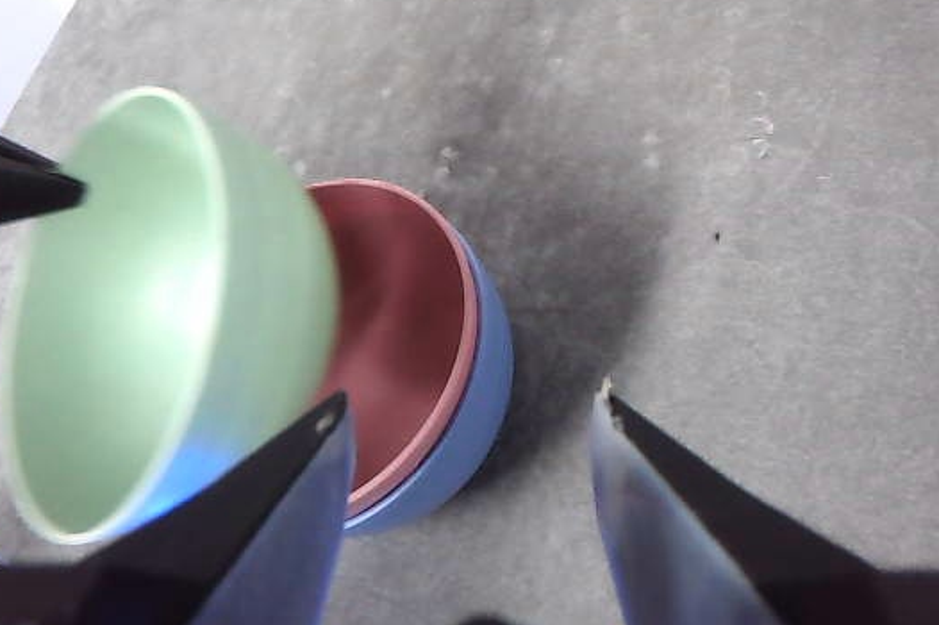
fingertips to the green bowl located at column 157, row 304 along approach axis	18.9cm.
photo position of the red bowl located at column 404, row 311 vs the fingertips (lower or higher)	Higher.
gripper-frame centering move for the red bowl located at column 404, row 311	Left by 3.3cm, down by 9.7cm.
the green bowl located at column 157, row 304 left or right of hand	Left.
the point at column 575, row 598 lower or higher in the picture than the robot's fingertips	Lower.
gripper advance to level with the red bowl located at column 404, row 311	24.5cm.
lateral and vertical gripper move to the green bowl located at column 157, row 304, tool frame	Left by 13.0cm, down by 6.7cm.
